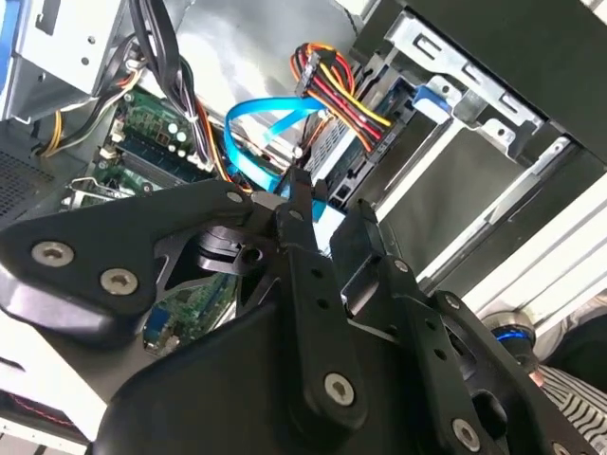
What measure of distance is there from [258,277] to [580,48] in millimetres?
152

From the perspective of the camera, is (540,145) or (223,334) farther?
(540,145)

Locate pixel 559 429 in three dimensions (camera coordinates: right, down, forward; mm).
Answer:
(56, 45, 81)

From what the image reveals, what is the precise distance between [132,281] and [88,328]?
0.010 m

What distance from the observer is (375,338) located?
89 mm

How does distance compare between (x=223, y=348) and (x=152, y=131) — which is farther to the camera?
(x=152, y=131)

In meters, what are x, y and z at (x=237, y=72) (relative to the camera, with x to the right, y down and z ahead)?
(-0.054, -0.130, 0.319)

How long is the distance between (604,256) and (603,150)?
0.317m

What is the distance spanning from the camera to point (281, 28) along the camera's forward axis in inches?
11.81

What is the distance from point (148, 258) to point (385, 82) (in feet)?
0.510

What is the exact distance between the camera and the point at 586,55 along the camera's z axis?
0.146 metres

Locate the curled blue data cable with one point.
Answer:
(233, 150)

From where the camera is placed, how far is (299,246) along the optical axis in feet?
0.327

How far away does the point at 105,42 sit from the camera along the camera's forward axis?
15.9 cm

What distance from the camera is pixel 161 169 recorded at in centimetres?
31.3

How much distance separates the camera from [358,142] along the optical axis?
0.653 feet

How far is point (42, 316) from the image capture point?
6.2 centimetres

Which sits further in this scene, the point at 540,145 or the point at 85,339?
the point at 540,145
